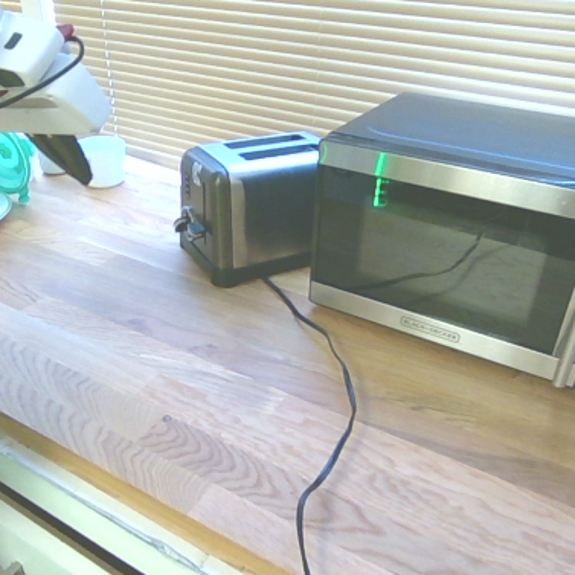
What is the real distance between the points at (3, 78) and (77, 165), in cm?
16.2
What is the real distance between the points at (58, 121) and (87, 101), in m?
0.047
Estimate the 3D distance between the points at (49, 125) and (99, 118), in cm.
6.3
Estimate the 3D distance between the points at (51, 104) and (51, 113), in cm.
1.5
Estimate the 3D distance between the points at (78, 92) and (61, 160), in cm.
14.1
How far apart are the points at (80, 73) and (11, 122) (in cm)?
12.0
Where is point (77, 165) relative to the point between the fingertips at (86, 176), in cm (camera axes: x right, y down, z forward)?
-0.2, -0.7, -3.3
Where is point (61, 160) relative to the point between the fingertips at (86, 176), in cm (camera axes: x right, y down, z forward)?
-1.8, -1.2, -3.7
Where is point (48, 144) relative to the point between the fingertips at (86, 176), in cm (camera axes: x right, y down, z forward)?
-2.6, -2.6, -6.1
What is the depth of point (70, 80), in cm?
57.0
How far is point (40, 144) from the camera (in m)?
0.682
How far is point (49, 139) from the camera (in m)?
0.666
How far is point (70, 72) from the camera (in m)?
0.570
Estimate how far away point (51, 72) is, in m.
0.562
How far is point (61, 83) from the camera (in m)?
0.563
